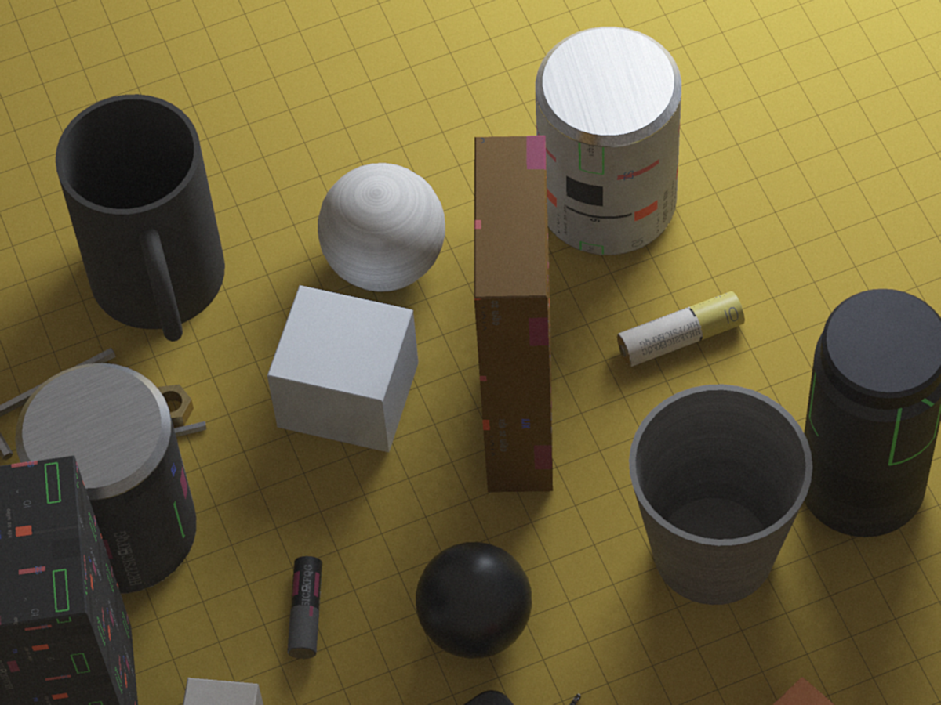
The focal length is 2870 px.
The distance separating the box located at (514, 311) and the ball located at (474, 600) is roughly 15 centimeters.
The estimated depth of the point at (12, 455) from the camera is 147 centimeters.
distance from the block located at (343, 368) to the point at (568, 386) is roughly 13 centimeters
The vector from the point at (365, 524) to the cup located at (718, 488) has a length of 18 centimeters.
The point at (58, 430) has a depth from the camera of 136 centimeters.
